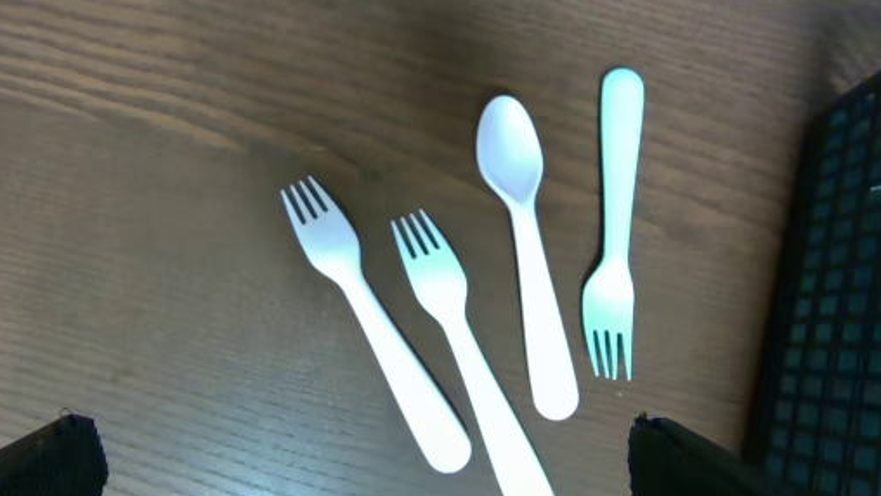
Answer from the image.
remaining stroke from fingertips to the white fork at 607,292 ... 17.0 centimeters
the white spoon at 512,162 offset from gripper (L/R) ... right: 8.0 centimeters
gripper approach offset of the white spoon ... 21.1 centimeters
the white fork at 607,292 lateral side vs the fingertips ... right
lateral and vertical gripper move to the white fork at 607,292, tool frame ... right: 12.4 centimeters, down: 7.0 centimeters
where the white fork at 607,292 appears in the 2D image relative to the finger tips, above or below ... above
